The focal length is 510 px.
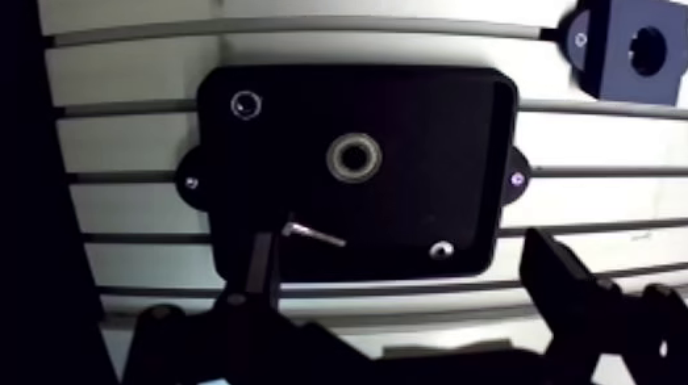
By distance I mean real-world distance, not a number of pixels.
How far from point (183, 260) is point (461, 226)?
8.04 inches

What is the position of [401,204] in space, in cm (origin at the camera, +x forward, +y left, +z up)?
(34.1, -3.9, -0.8)

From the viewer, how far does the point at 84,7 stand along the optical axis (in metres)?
0.272

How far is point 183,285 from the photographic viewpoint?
0.369m

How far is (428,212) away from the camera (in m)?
0.346

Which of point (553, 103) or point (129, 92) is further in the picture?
point (553, 103)

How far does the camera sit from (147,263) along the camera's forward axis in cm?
35.9

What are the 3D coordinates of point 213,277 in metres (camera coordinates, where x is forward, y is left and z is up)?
(0.368, 0.098, -0.065)

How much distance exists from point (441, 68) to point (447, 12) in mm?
36

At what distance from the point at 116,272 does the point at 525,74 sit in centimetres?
33.3

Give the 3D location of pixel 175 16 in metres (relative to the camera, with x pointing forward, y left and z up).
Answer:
(0.282, 0.101, 0.107)

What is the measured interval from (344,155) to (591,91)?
0.174 meters

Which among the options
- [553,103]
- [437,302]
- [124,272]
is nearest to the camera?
[553,103]

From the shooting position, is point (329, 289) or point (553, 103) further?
point (329, 289)

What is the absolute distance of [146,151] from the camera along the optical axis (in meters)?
0.320

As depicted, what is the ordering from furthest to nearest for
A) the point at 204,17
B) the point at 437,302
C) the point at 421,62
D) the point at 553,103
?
the point at 437,302 → the point at 553,103 → the point at 421,62 → the point at 204,17

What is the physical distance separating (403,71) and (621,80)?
5.89 inches

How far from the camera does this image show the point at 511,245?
0.369 metres

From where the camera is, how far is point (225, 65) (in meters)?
0.299

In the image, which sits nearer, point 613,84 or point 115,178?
point 613,84

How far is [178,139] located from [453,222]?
19.7 cm

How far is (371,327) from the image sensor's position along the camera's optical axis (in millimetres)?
390

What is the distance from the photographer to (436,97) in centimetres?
31.0
